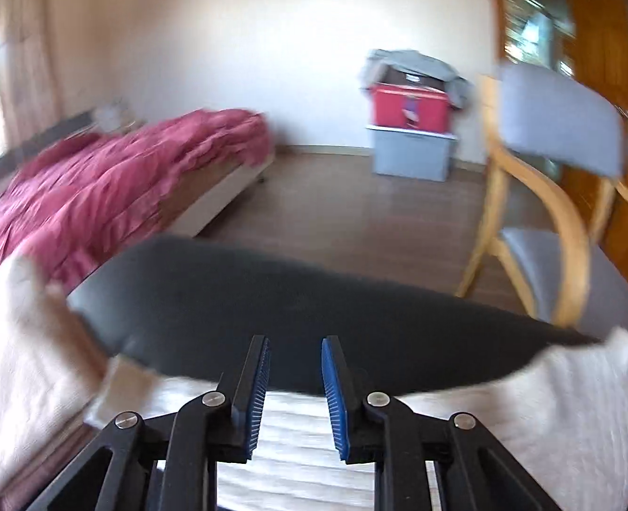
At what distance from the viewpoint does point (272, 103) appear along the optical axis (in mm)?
2037

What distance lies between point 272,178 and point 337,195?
1.650 ft

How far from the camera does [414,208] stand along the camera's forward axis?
4.888 ft

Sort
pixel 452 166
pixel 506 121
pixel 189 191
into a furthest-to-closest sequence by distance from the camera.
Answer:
pixel 452 166 → pixel 189 191 → pixel 506 121

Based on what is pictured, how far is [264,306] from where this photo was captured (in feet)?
1.00

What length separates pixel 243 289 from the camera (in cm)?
32.8

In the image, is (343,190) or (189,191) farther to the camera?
(343,190)

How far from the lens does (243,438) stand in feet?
0.20

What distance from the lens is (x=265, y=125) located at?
4.978 feet

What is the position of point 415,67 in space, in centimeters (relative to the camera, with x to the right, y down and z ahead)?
(59.3, -107.0, 131.8)

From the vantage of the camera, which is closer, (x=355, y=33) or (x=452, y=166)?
(x=355, y=33)

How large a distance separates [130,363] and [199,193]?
949mm

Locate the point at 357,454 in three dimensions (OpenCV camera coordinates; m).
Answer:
(0.012, 0.052, 0.063)

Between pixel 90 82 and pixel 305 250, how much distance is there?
2.71 m

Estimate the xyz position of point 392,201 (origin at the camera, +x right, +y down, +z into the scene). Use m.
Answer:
(0.436, -0.297, 1.544)

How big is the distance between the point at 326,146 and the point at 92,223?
1.86 m

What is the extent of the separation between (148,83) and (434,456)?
3070mm

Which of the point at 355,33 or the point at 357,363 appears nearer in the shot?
the point at 357,363

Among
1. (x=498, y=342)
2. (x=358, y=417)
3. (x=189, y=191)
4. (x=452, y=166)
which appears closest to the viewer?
(x=358, y=417)

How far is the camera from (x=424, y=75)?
4.367 feet

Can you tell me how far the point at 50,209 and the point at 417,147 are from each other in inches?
72.61

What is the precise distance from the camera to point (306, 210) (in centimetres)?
150.2

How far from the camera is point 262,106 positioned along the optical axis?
206.8 centimetres
